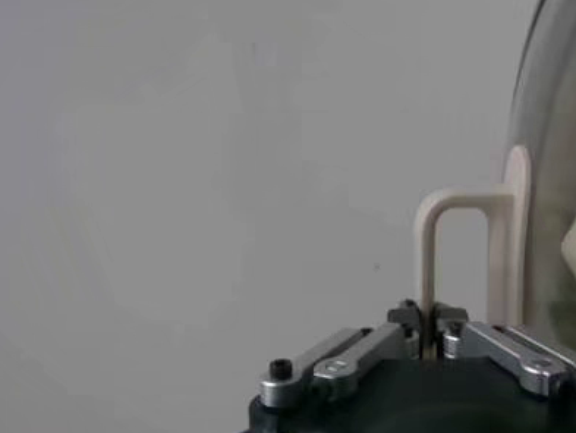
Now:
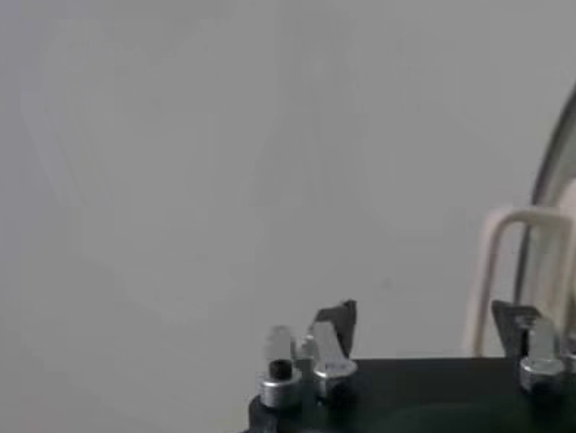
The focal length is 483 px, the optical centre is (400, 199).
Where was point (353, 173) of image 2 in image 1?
[332, 156]
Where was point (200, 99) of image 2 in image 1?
[160, 98]
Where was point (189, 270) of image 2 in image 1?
[178, 277]
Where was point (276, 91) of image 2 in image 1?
[239, 80]
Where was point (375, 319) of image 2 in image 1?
[375, 303]
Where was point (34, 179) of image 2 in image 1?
[5, 204]
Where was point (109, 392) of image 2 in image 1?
[118, 407]
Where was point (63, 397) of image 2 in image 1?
[74, 416]
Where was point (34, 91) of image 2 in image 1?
out of view
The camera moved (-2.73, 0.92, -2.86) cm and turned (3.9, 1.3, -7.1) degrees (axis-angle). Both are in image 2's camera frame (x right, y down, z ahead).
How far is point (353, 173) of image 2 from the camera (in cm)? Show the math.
Same point in image 1: (332, 156)
Lens distortion: small
With the camera's turn undone = (332, 156) rotated by (-3.9, -1.3, 7.1) degrees = (325, 180)
Parallax in x = 325 - 353 = -28 px
Pixels from centre = 325 - 400 = -75 px
Depth = (focal length * move right - pixels from centre * move ahead) / parallax = (483 * (-2.73) - (-75) * (-2.86)) / (-28) = (-1318.59 - 214.5) / (-28) = -1533.09 / (-28) = 54.8 cm
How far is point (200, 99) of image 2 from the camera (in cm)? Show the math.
Same point in image 1: (160, 98)
Lens distortion: small
With the camera's turn undone = (160, 98) rotated by (-3.9, -1.3, 7.1) degrees = (162, 102)
Parallax in x = 162 - 200 = -38 px
Pixels from centre = 162 - 400 = -238 px
Depth = (focal length * move right - pixels from centre * move ahead) / parallax = (483 * (-2.73) - (-238) * (-2.86)) / (-38) = (-1318.59 - 680.68) / (-38) = -1999.27 / (-38) = 52.6 cm
